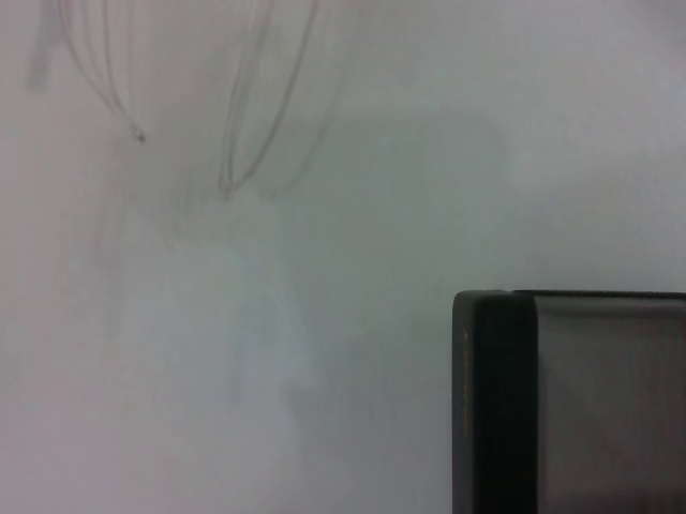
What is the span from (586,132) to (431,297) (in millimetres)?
86

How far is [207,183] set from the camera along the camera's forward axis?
32.0cm

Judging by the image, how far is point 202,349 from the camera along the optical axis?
32.1 centimetres

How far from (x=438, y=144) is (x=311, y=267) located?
78 mm

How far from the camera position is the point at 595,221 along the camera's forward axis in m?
0.243

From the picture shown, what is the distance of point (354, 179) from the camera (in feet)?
0.936

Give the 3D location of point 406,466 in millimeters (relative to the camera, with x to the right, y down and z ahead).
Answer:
(29, 86, 272)

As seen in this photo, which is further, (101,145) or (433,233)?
(101,145)

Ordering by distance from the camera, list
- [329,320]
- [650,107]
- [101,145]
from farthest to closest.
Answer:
1. [101,145]
2. [329,320]
3. [650,107]

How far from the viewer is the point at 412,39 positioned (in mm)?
274

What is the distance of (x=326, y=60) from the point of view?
0.291 meters

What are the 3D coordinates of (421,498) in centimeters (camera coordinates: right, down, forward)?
(3.5, 9.8, 27.0)

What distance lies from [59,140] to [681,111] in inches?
12.14

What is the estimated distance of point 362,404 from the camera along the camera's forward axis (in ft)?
0.925

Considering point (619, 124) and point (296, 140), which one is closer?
point (619, 124)

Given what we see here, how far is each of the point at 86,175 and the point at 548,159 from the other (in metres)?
0.242

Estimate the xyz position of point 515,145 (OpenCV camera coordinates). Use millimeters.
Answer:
(70, -45, 255)

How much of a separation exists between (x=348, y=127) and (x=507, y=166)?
7.2 centimetres

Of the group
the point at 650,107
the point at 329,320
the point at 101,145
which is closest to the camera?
the point at 650,107

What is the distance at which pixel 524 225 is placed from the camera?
0.829 feet

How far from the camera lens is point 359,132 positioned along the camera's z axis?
284 mm

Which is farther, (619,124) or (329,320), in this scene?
(329,320)

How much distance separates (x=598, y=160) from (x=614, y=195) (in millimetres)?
15
